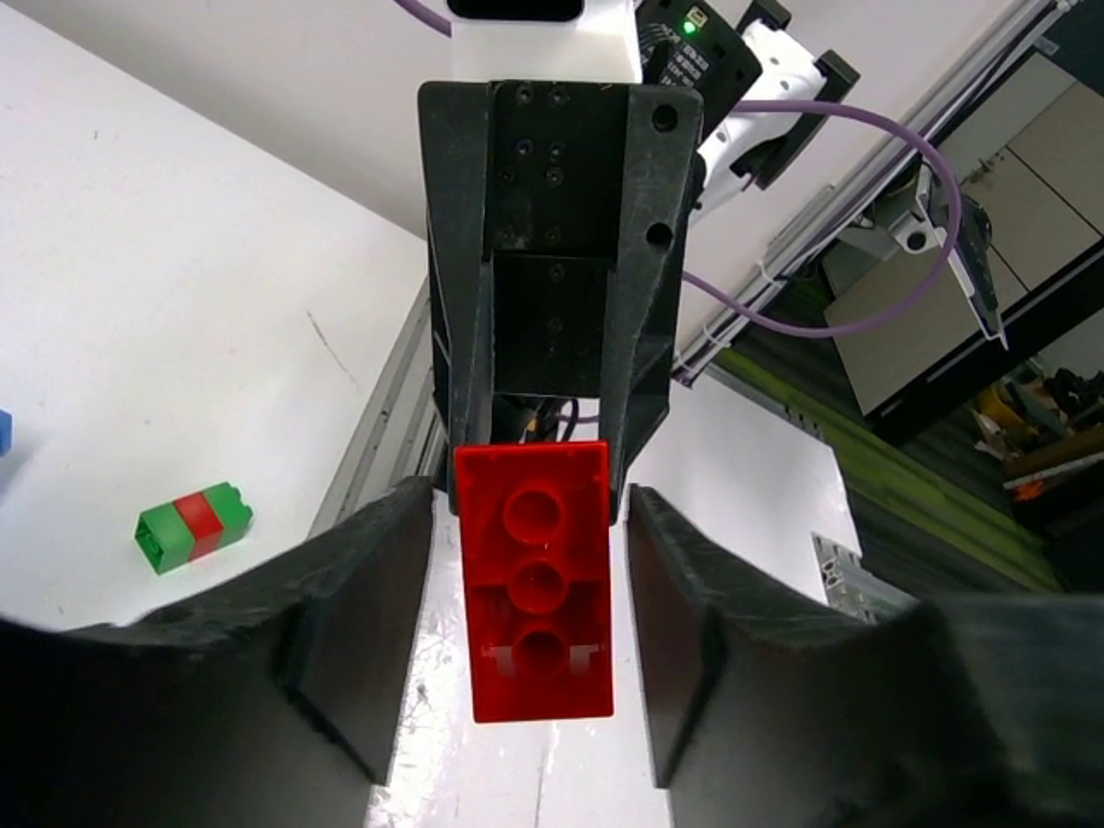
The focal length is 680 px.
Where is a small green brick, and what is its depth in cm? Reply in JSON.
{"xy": [163, 535], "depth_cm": 41.2}
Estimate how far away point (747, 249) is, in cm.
81.5
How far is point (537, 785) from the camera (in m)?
0.476
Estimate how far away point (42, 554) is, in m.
0.399
